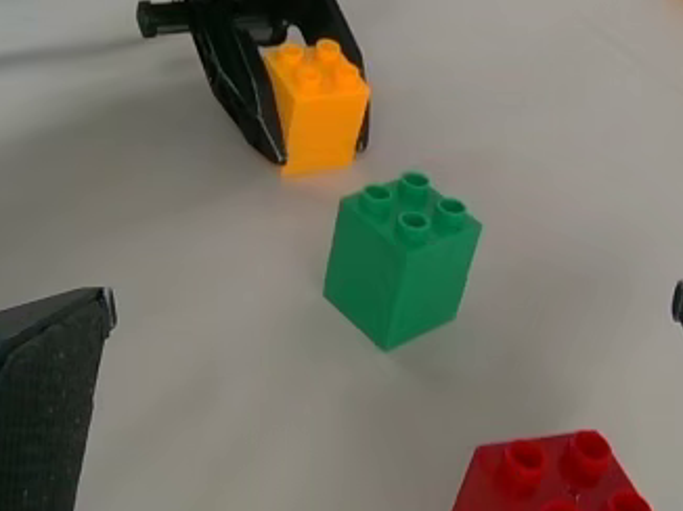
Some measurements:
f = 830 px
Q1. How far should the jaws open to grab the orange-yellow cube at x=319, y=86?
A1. approximately 3.3 cm

